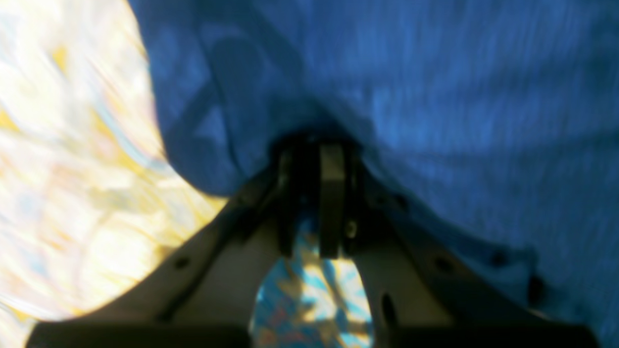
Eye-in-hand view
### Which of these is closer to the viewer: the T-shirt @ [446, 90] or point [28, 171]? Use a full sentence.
Weighing the T-shirt @ [446, 90] against point [28, 171] for camera distance, the nearer is the T-shirt @ [446, 90].

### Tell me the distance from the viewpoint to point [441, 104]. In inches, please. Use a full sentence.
Point [441, 104] has a depth from the camera of 4.7 inches.

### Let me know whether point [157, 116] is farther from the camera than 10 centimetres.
Yes

